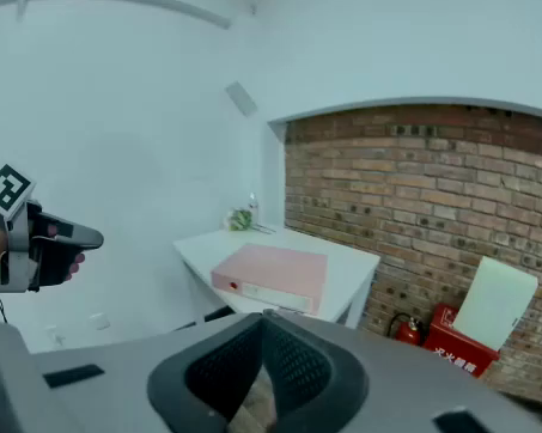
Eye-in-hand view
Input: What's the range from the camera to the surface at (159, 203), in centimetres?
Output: Along the camera's viewing axis, the surface at (159, 203) is 88 centimetres out.
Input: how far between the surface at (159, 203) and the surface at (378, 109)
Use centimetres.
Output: A string stretched from the surface at (159, 203) to the surface at (378, 109) would measure 124 centimetres.
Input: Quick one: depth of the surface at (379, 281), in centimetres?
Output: The estimated depth of the surface at (379, 281) from the camera is 90 centimetres.
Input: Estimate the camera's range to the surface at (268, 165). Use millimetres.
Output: The estimated depth of the surface at (268, 165) from the camera is 1188 millimetres.
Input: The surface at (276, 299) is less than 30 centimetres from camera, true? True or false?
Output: false
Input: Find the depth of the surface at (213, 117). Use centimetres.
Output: In camera coordinates, the surface at (213, 117) has a depth of 102 centimetres.
